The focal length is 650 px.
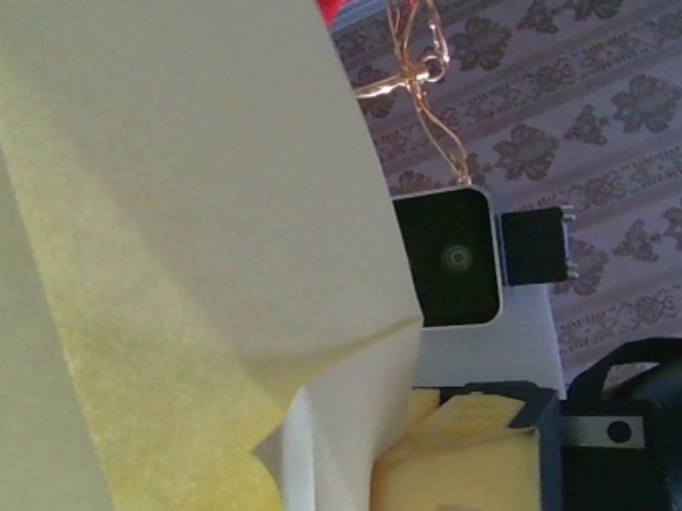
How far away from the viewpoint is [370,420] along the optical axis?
11.8cm

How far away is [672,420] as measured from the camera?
233mm

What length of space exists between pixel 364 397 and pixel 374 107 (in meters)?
0.729

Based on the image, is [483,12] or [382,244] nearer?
[382,244]

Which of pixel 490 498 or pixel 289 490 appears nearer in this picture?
pixel 289 490

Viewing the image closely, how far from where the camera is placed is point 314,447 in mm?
96

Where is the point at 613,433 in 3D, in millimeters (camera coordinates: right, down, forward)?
(76, 50, 185)

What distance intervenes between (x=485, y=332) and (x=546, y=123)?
616mm

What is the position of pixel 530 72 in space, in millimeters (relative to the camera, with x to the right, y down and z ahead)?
(213, -207, 777)

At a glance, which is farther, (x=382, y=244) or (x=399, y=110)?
(x=399, y=110)

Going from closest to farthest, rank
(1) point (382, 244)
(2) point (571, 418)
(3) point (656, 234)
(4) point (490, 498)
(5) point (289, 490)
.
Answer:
(5) point (289, 490)
(4) point (490, 498)
(1) point (382, 244)
(2) point (571, 418)
(3) point (656, 234)

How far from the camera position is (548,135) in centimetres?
76.0

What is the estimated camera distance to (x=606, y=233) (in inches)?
28.77

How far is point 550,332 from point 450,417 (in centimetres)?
6.4

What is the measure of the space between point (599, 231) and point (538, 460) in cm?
65.5

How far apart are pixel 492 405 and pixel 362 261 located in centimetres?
5.1

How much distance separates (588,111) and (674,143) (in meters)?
0.093

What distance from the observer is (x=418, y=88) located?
53.8 centimetres

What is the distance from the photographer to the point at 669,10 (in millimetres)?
749

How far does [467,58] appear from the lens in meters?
0.797

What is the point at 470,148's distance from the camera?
77.9cm

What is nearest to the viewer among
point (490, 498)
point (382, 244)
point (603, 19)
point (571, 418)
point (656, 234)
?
point (490, 498)

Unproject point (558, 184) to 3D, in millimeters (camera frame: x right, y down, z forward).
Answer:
(238, -76, 747)
